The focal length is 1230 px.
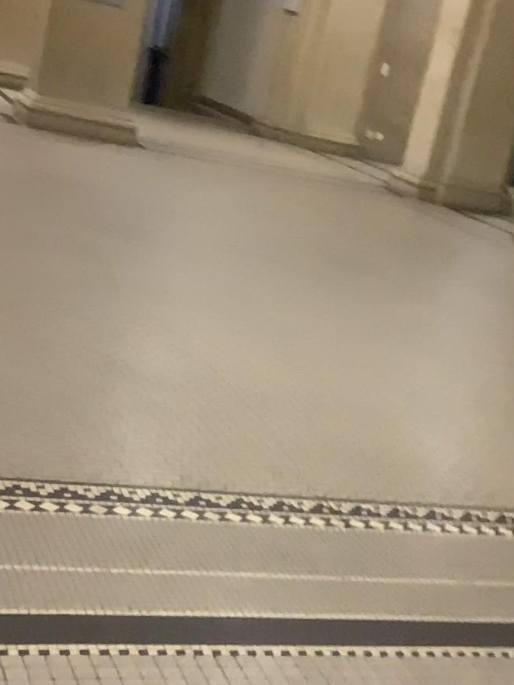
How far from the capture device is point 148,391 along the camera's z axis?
13.6 ft

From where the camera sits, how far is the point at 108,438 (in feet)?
12.0

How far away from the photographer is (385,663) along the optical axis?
2.67 metres

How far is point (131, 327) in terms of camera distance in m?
4.84

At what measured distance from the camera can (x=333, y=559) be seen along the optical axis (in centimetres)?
315

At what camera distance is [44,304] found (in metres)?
4.88

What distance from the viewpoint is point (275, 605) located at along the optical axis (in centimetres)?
283
